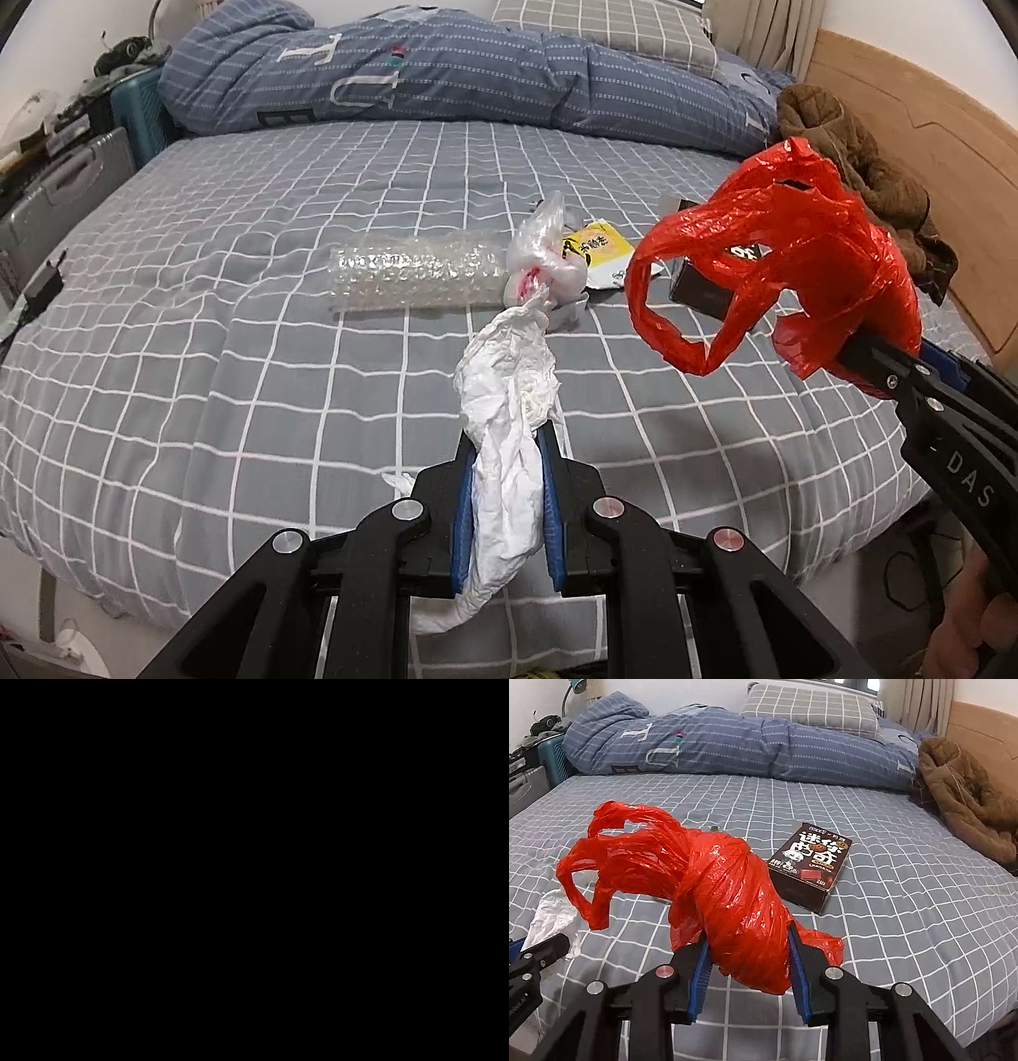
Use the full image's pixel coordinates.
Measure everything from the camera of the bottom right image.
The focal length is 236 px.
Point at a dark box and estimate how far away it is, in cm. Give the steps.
Position in the image: (810, 866)
Endpoints: (777, 851), (837, 878)
Size in pixels = √((837 − 777)² + (878 − 851)²) = 66 px
True size ≈ 9.2 cm
Distance from the camera = focal length × true size ÷ size in pixels = 236 × 9.2 ÷ 66 = 32.9 cm
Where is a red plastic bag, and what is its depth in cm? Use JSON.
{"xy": [723, 896], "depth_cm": 9.3}
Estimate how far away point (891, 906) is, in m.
0.32
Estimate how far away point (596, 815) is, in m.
0.10
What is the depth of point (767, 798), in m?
0.66
